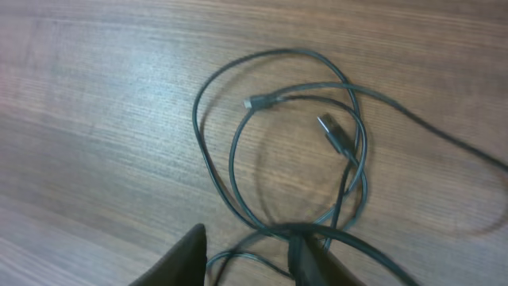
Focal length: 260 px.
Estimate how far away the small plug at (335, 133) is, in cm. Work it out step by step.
Physical span: about 3.6 cm
Opposite edges: (323, 115), (350, 156)
Span in the image = sqrt((350 - 323)^2 + (156 - 115)^2) = 49 px
Distance from the camera = focal length * physical span / span in the image = 260 * 3.6 / 49 = 19.1 cm
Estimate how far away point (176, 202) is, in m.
0.21
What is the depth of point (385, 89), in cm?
18.4
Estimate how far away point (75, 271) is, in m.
0.23
